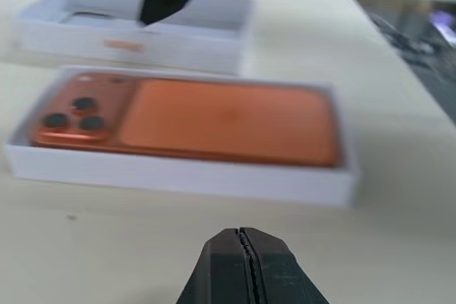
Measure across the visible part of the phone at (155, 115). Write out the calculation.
Physical size ≈ 15.9 cm
Endpoints: (42, 109), (336, 127)
Apparent size = √((336 - 42)² + (127 - 109)²) = 295 px
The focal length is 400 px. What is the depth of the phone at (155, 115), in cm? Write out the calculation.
Distance from the camera = focal length · physical size / apparent size = 400 · 15.9 / 295 = 21.6 cm
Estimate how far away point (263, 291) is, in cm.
6.9
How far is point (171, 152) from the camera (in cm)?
19.5
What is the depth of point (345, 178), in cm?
18.7
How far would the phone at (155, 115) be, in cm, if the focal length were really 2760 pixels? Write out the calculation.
Distance from the camera = focal length · physical size / apparent size = 2760 · 15.9 / 295 = 148.8 cm
